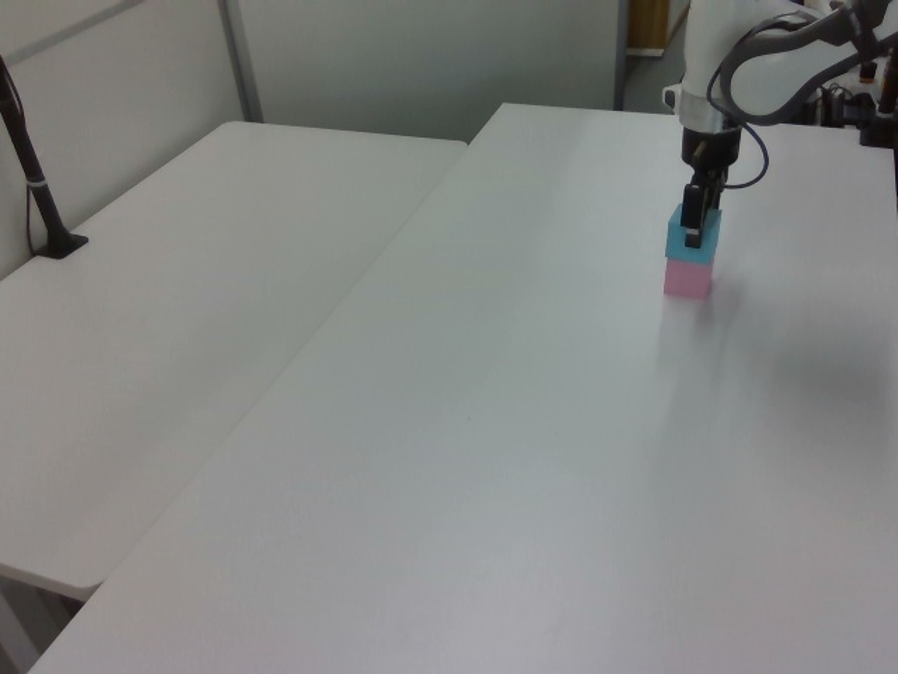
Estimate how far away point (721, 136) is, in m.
1.13
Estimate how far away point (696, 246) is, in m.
1.20
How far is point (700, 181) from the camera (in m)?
1.16
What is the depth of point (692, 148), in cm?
114.3
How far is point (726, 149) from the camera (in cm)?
112.9
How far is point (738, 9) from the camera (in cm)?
101.5
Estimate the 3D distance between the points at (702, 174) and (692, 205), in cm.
4.5
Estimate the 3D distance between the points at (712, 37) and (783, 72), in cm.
13.5
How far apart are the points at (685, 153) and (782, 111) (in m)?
0.21
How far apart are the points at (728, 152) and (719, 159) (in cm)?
1.5
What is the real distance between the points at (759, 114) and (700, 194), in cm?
17.9
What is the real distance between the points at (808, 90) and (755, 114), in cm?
6.0
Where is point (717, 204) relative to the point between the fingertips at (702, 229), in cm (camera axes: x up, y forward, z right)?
3.9, 1.3, 2.7
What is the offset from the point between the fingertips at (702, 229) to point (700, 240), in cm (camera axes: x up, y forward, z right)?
-2.1, -4.5, -1.5
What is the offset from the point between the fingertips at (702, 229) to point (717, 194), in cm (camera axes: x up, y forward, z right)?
5.2, 0.5, 2.4
